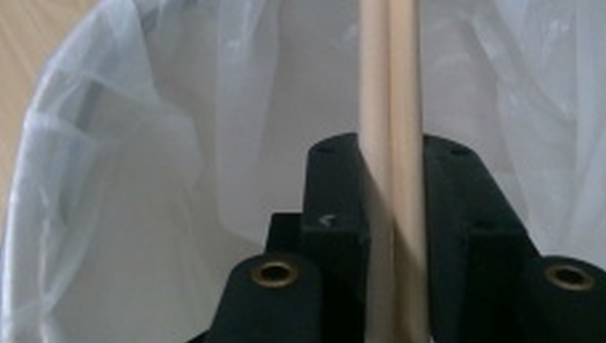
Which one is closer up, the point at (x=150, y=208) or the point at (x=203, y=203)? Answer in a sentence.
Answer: Out of the point at (x=150, y=208) and the point at (x=203, y=203), closest to the camera is the point at (x=150, y=208).
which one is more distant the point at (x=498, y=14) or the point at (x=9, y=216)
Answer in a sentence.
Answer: Ranking the point at (x=498, y=14) and the point at (x=9, y=216) by depth, the farther comes out as the point at (x=498, y=14).
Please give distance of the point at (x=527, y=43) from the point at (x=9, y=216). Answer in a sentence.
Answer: The actual distance between the point at (x=527, y=43) and the point at (x=9, y=216) is close to 16.2 cm.
